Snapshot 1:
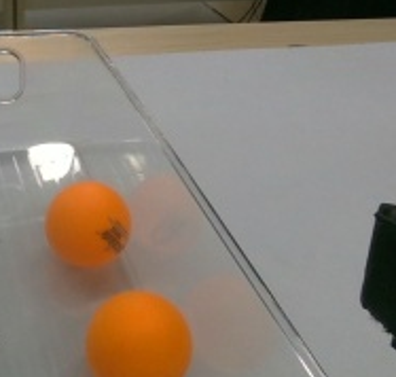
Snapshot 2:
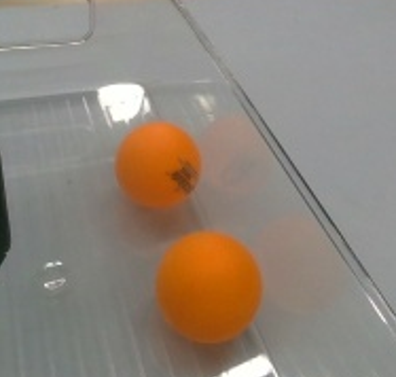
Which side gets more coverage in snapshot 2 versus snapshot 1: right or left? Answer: Left
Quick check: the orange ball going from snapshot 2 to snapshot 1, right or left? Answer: Left
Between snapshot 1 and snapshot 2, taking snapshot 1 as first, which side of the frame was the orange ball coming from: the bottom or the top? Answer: The bottom
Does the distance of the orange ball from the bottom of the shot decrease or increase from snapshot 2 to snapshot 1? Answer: Decrease
